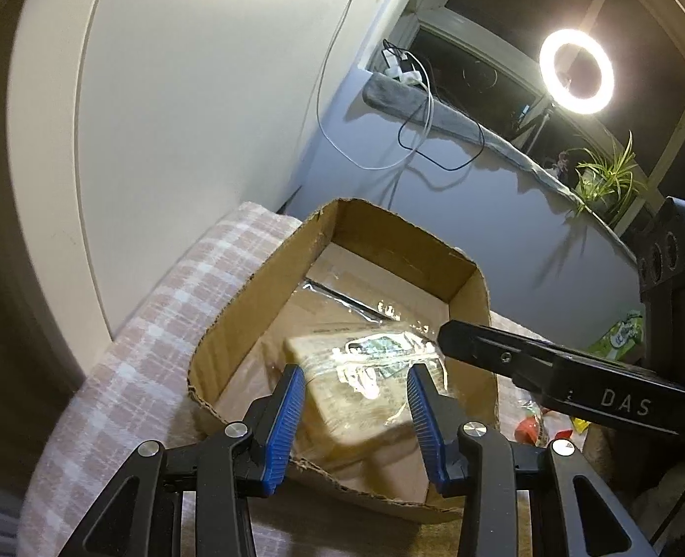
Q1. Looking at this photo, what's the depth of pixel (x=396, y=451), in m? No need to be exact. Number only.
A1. 0.18

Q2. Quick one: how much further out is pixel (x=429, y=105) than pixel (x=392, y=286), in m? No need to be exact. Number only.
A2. 0.24

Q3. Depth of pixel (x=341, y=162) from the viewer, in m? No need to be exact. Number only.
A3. 0.69

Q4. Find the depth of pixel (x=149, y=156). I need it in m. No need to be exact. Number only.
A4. 0.15

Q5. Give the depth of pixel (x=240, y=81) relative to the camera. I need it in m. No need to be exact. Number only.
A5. 0.21

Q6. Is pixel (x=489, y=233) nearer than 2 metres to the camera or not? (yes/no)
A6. yes

